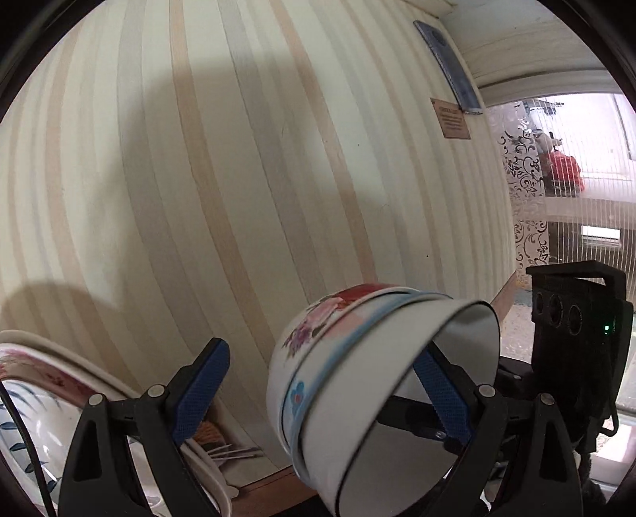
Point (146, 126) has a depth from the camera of 90 mm.
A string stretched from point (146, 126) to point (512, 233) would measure 476 mm.
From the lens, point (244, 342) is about 132 mm away.
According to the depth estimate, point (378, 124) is 160 mm from the camera.
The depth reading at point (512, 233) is 313 mm.
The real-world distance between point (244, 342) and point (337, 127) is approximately 150 mm.
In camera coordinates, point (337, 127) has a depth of 145 mm.
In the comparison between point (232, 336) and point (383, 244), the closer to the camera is point (232, 336).
